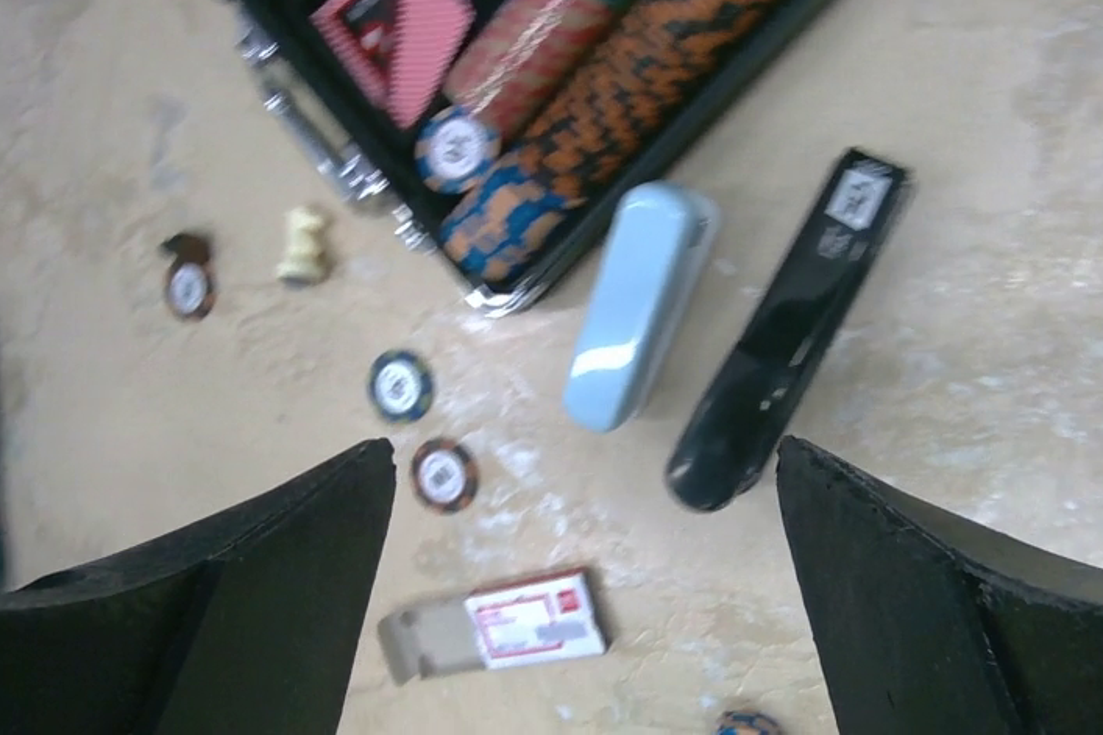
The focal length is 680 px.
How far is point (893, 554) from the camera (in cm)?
9.1
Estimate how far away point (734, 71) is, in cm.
25.5
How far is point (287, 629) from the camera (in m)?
0.097
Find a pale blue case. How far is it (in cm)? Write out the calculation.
Position in the image: (668, 219)
Endpoints: (593, 430), (679, 185)
Size in the image = √((679 - 593)² + (430 - 185)²) = 260 px
Physical size ≈ 10.3 cm
Distance = focal length × physical size / size in the image = 680 × 10.3 / 260 = 26.9 cm
